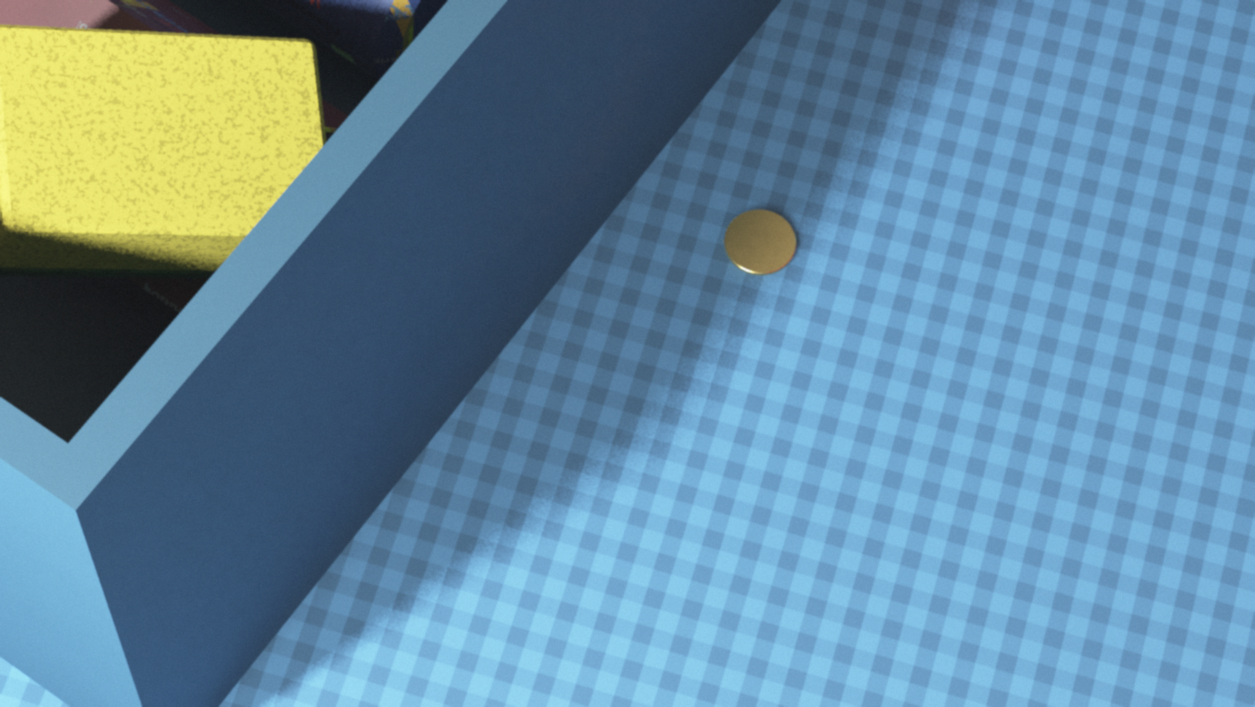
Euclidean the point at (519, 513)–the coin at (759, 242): 12.9 cm
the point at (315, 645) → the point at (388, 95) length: 23.5 cm
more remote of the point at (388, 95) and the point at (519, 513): the point at (519, 513)
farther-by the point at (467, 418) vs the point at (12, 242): 12.9 cm
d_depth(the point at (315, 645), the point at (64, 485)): 21.6 cm
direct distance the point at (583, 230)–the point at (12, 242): 21.8 cm
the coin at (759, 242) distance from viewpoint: 101.5 cm
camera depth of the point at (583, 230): 99.9 cm
